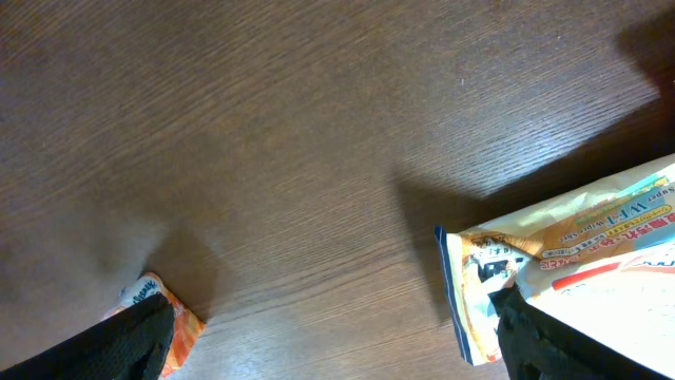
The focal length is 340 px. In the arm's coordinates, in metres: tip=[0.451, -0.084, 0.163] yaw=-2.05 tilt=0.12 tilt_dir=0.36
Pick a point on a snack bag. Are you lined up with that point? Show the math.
Snack bag: pixel (188, 326)
Going straight down, the gripper lands at: (355, 158)
Error right in the picture ≈ -0.150 m
Error up in the picture ≈ -0.162 m
Picture right, in the arm's axes = (cos(yaw), sin(yaw)) = (cos(-2.05), sin(-2.05)) = (-0.461, -0.887)
Picture up, in the arm's axes = (-sin(yaw), cos(yaw)) = (0.887, -0.461)
Move = error right × picture right + error up × picture up = -0.150 × (-0.461, -0.887) + (-0.162) × (0.887, -0.461) = (-0.075, 0.208) m
New position = tip + move = (0.451, -0.084) + (-0.075, 0.208) = (0.376, 0.124) m
Distance to move = √((-0.075)² + 0.208²) = 0.221 m
Lined up (within 0.02 m)? 0.221 ≥ 0.02, so no
